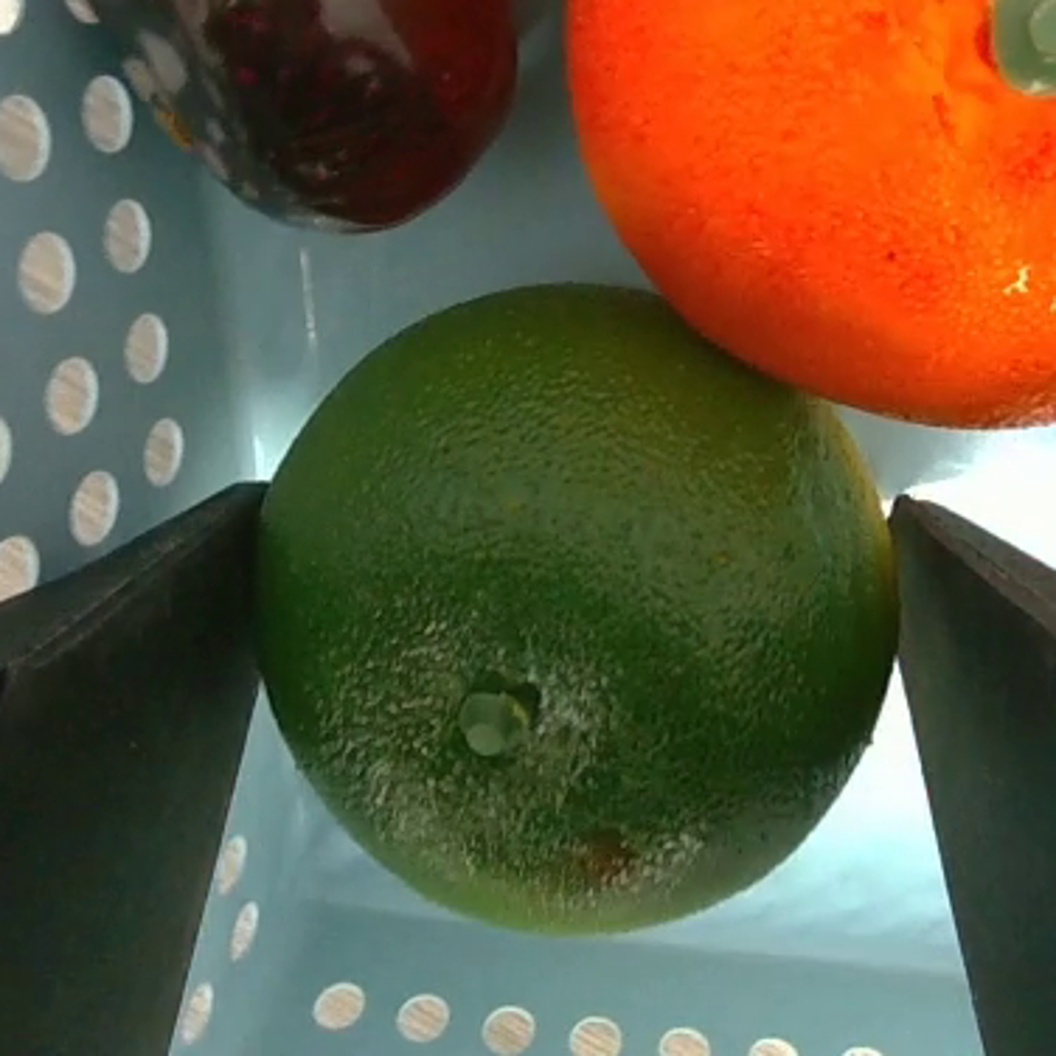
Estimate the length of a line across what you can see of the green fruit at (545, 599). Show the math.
True size ≈ 7.1 cm
Edge pixels: (295, 439), (842, 789)
Size in the image = sqrt((842 - 295)^2 + (789 - 439)^2) = 649 px
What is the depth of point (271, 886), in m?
0.198
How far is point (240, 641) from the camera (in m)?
0.131
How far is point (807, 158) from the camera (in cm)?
9.3
